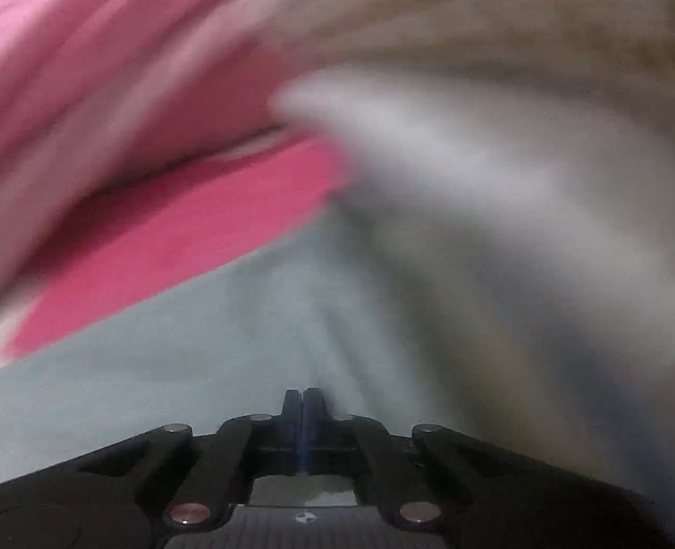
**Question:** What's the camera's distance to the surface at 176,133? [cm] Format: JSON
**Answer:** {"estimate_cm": 27.5}

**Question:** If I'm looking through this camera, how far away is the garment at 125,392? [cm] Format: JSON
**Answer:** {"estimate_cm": 19.5}

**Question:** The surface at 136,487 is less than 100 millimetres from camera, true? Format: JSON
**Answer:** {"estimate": true}

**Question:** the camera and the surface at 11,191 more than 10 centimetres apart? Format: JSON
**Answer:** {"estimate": true}

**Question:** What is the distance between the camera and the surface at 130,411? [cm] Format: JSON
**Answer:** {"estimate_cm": 18.5}

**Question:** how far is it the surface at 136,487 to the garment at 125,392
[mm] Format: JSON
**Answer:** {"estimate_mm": 164}

